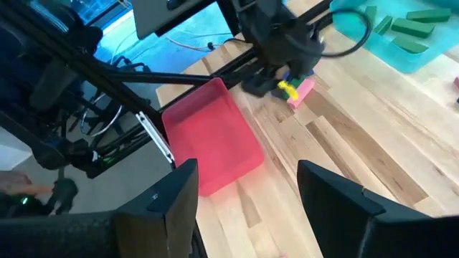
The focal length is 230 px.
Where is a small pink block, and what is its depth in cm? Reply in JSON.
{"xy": [306, 85], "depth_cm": 55.4}
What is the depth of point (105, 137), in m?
2.078
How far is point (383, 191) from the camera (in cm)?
40.5
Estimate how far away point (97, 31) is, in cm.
200.9
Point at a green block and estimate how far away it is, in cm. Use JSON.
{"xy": [417, 29], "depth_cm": 51.0}
